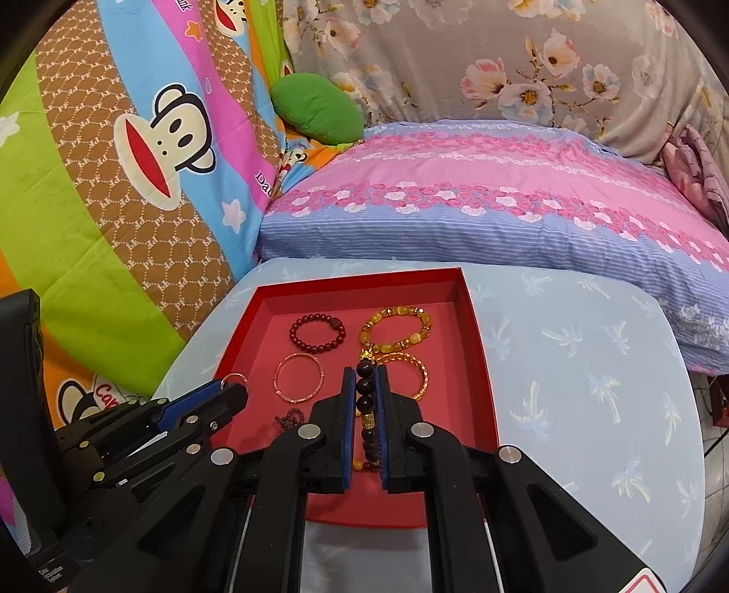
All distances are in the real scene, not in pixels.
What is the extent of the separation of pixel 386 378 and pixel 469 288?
0.831 feet

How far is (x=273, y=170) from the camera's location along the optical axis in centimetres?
54.9

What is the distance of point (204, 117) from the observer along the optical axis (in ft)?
1.126

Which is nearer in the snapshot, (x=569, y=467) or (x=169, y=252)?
(x=569, y=467)

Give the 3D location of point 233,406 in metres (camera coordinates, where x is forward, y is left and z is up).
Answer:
(0.150, 0.079, -0.060)

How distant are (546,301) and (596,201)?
12.71 inches

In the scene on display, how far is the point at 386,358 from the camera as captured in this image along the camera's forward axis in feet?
0.902

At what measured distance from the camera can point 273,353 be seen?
30.9cm

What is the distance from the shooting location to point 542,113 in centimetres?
71.3

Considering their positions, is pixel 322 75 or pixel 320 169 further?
pixel 322 75

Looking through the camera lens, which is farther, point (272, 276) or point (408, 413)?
point (272, 276)

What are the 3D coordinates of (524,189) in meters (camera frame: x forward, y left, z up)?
(0.437, -0.297, 0.220)

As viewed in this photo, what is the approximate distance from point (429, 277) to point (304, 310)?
0.510 ft

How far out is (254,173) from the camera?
49.0cm

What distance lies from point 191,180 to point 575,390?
559 millimetres

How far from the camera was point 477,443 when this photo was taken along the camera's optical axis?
192mm

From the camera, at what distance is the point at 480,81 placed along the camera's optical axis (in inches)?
28.00

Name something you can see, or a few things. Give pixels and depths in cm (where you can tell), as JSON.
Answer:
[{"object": "black-and-gold bead bracelet", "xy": [366, 402]}, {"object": "red tray", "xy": [483, 365], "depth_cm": 19.8}, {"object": "round table", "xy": [592, 388], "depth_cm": 19.7}]
